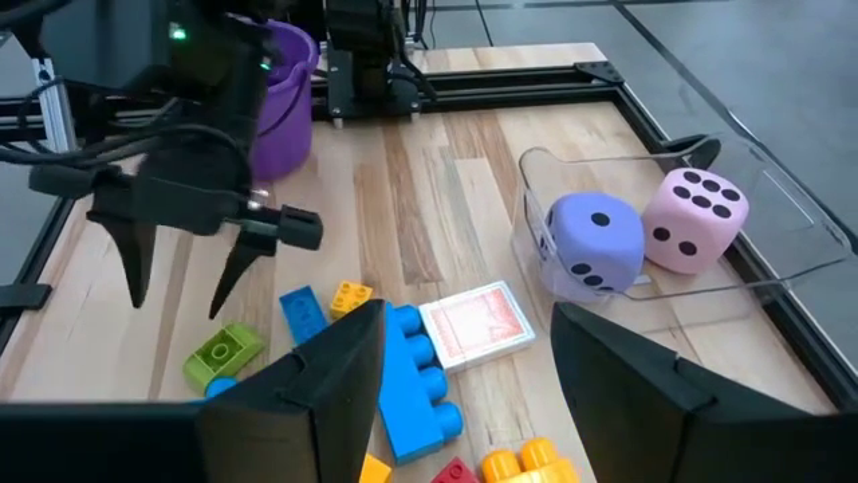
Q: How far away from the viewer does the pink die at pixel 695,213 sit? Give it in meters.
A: About 0.412 m from the camera.
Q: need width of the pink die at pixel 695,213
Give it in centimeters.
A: My estimate is 8.3 cm.
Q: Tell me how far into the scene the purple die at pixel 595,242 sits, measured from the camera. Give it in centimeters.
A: Roughly 38.0 cm from the viewpoint.
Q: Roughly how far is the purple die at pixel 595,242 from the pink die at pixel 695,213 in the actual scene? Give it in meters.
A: Estimated: 0.115 m.
